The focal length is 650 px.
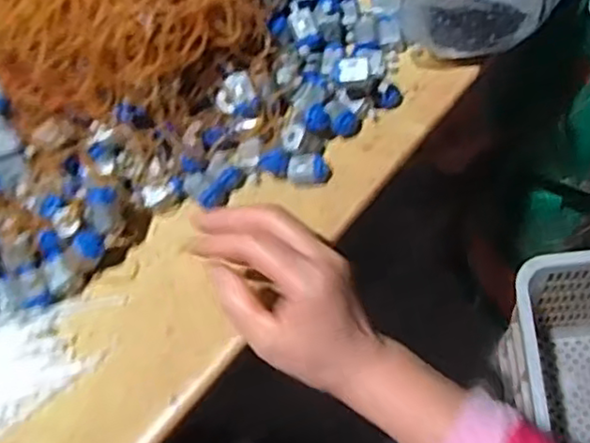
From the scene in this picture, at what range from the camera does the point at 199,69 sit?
19.48 inches

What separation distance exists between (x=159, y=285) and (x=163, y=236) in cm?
3.7

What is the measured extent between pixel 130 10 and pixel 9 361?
0.781ft

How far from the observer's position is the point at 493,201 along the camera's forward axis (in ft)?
2.820

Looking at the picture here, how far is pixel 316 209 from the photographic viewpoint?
478mm

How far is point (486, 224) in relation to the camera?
0.896 meters

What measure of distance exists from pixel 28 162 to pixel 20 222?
44mm

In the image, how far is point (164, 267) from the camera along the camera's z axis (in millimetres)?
487

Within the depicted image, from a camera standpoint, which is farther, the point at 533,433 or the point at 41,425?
the point at 41,425

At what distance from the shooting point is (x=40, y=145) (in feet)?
1.643

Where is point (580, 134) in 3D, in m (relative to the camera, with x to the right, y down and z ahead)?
(0.307, -0.094, 0.662)

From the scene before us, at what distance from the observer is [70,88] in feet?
1.594

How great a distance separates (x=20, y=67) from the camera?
18.81 inches

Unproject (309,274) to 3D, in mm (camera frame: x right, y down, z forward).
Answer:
(11, 31, 378)

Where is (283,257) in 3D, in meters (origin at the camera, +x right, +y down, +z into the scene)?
(-0.003, 0.022, 0.383)

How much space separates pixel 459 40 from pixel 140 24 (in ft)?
0.735

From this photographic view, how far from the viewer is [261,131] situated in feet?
1.642

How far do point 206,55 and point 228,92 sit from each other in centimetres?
2.7

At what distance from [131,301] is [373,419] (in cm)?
19.2
